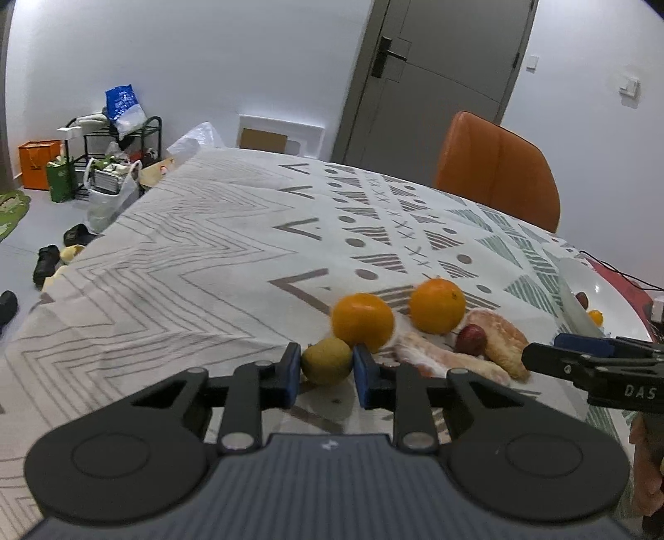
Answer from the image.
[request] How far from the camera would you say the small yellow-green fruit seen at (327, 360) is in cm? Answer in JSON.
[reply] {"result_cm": 13}
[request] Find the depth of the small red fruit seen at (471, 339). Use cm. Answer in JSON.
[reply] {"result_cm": 20}
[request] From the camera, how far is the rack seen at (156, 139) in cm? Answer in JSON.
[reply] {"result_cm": 142}
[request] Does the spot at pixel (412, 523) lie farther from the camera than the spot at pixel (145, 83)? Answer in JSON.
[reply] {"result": false}
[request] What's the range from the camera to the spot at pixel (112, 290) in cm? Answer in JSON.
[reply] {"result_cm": 17}
